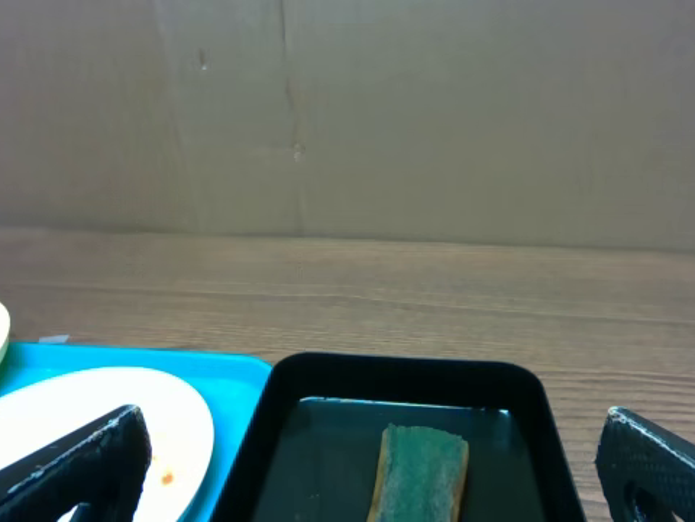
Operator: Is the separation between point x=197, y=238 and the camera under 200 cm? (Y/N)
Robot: Y
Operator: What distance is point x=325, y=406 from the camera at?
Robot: Somewhere near 35.3 cm.
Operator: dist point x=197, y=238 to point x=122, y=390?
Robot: About 33.6 cm, straight-line.
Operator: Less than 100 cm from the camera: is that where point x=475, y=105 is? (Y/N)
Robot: Y
